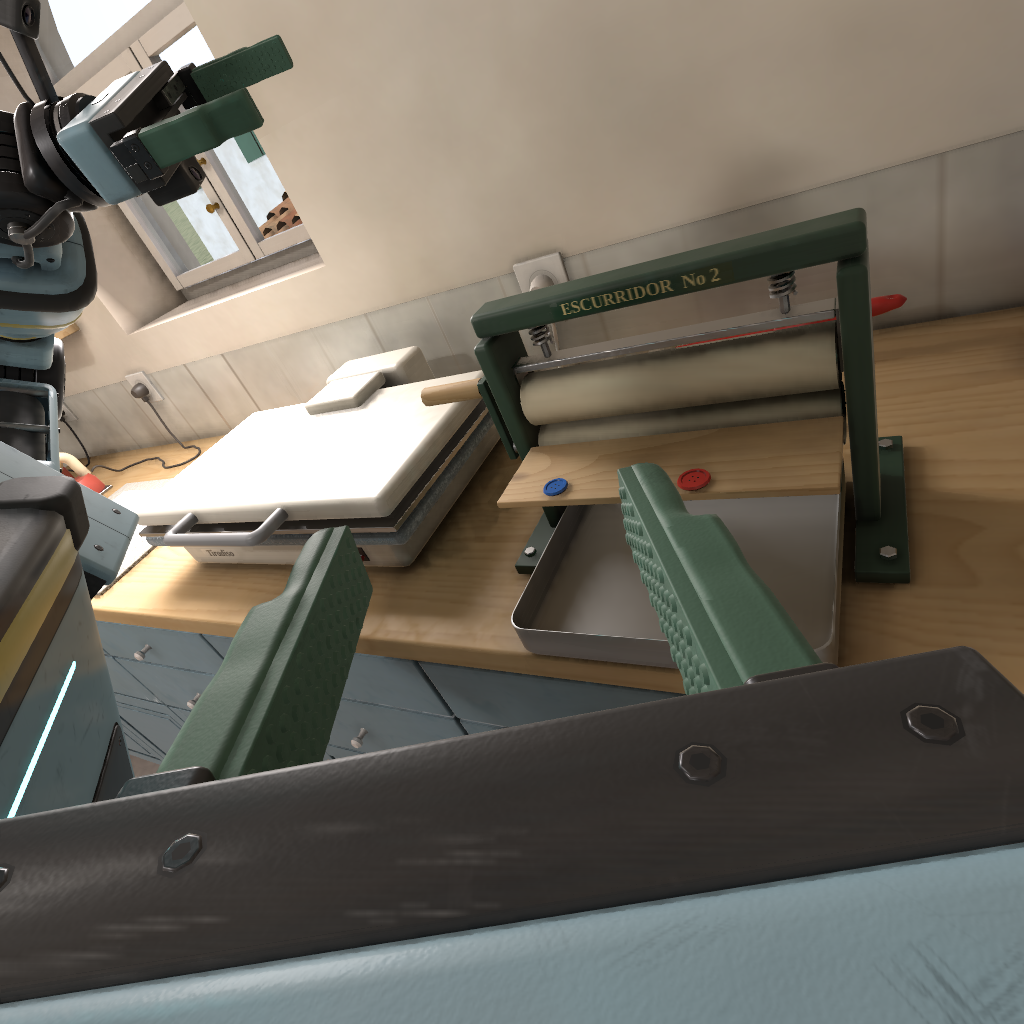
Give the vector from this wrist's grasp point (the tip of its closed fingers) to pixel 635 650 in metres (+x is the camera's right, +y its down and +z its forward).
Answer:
(0.112, 0.115, 0.378)

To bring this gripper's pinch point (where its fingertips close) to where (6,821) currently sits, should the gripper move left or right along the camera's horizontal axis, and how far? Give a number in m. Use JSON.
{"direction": "left", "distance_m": 0.051}

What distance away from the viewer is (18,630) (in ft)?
0.962

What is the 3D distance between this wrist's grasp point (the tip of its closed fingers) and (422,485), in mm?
622

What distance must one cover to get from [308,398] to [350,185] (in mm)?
511

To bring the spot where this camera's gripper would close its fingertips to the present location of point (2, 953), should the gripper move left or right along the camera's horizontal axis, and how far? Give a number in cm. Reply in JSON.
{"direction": "left", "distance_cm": 4.0}

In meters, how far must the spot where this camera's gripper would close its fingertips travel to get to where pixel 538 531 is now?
0.585

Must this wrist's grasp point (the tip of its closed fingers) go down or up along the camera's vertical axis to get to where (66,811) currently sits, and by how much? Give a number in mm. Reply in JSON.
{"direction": "down", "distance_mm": 28}

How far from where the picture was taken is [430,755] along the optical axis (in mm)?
64

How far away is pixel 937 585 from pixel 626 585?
0.262 meters

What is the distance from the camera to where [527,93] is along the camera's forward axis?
81.5cm

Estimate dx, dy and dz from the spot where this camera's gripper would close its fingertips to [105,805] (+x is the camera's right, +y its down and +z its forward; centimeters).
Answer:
(-3.9, 2.7, -8.5)

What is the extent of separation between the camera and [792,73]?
69.7cm

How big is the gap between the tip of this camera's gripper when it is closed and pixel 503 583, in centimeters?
55.9

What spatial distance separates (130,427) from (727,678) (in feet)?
6.720

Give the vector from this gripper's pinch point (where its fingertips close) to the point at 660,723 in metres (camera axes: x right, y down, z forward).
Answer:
(0.020, 0.016, -0.091)

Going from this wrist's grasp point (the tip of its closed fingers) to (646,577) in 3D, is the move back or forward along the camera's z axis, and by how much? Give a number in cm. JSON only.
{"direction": "back", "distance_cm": 2.4}

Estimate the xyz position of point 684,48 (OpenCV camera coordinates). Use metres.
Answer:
(0.202, -0.543, 0.720)

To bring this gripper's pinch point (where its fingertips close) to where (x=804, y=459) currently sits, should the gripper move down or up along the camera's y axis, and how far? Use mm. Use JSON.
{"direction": "up", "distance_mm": 46}

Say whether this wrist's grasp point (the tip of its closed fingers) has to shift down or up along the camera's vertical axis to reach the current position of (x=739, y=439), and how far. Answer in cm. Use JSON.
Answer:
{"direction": "up", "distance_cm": 6.7}
